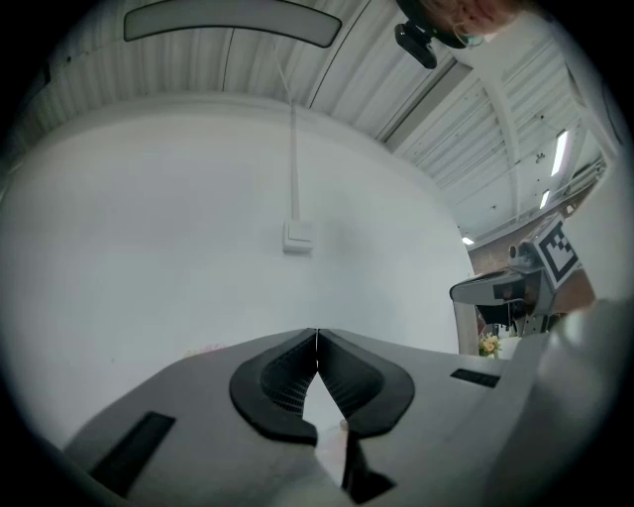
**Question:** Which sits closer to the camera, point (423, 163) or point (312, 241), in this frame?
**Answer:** Point (312, 241).

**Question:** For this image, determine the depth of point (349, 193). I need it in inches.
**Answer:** 26.2in.

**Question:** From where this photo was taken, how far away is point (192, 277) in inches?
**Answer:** 12.2in.

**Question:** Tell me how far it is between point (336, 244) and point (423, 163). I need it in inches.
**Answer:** 77.8in.

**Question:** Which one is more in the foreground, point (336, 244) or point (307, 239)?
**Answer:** Point (307, 239).

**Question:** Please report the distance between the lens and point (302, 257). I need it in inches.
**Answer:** 17.8in.

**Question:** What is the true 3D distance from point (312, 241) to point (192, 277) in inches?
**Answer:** 13.4in.

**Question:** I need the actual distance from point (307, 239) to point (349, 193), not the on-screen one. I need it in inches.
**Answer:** 14.9in.

